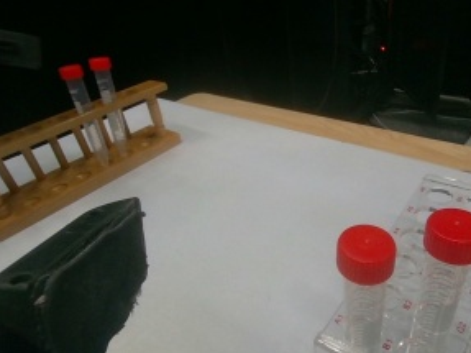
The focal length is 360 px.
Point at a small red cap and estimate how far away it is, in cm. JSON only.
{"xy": [368, 248], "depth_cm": 12.4}
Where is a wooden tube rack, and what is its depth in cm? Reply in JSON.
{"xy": [10, 210], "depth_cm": 37.0}
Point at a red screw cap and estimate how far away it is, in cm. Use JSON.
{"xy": [71, 71], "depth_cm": 37.2}
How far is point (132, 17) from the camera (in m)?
1.283
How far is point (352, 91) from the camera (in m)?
1.701
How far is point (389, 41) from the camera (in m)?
1.999
